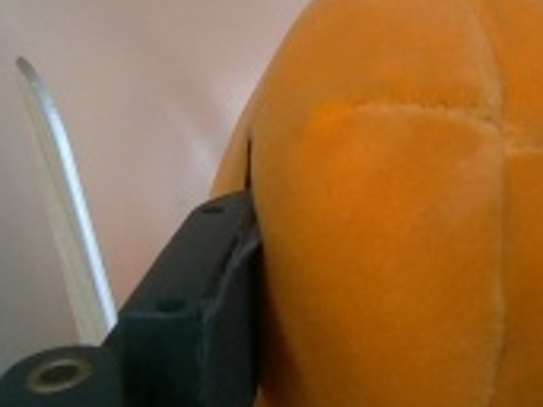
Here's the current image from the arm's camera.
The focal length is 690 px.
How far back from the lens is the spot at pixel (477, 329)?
73 millimetres
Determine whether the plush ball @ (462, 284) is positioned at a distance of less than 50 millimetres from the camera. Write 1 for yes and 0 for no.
0
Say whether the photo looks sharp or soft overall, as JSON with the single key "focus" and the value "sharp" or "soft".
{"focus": "soft"}
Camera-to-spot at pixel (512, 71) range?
81 millimetres
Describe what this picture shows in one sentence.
A large, rounded orange plush object with visible seams fills the right side, with a black gripper part against it and a thin, pale curved strip at the left, in front of a plain pinkish-grey background.
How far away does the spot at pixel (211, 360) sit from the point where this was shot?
72 millimetres
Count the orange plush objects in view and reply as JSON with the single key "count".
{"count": 1}
